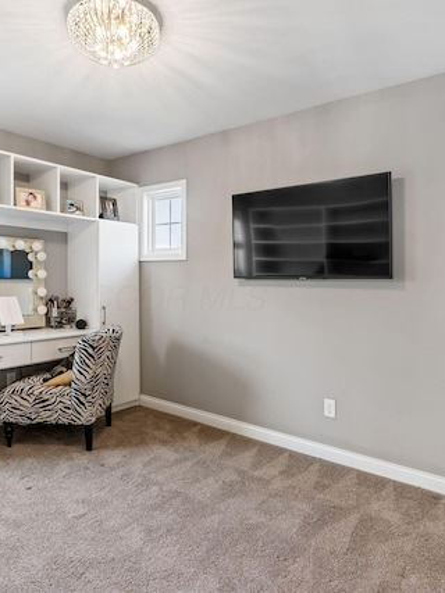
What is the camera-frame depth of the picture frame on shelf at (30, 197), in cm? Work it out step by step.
Edges: (14, 196), (45, 200)
True size parallel to the image plane: about 25.1 cm
Size in the image = sqrt((45 - 14)^2 + (200 - 196)^2) = 31 px
Focal length: about 430 px
Depth = focal length * true size / size in the image = 430 * 25.1 / 31 = 348.2 cm
